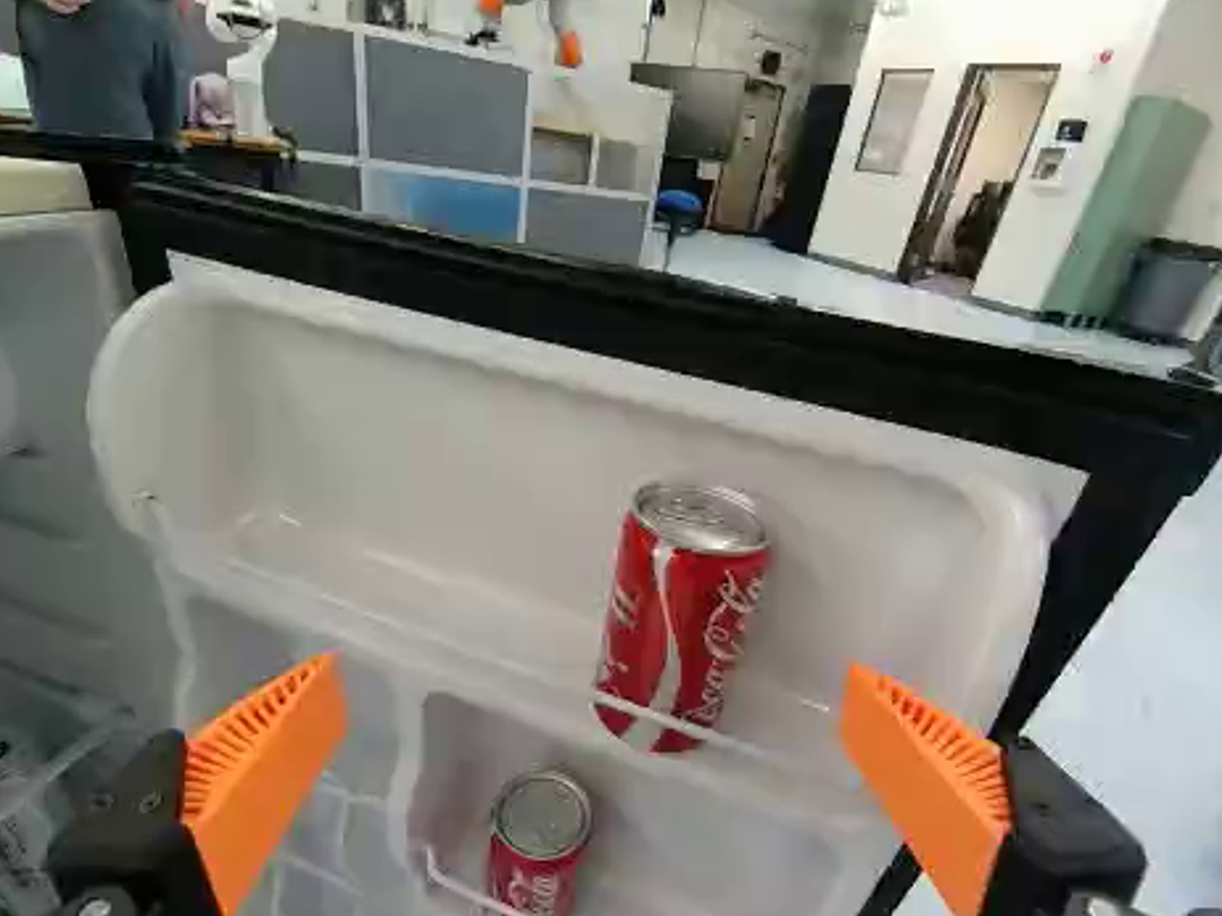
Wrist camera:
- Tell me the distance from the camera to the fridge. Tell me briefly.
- About 11.0 inches from the camera.
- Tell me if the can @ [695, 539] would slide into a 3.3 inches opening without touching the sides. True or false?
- true
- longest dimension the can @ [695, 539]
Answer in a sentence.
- I'd put the can @ [695, 539] at 3.5 inches.
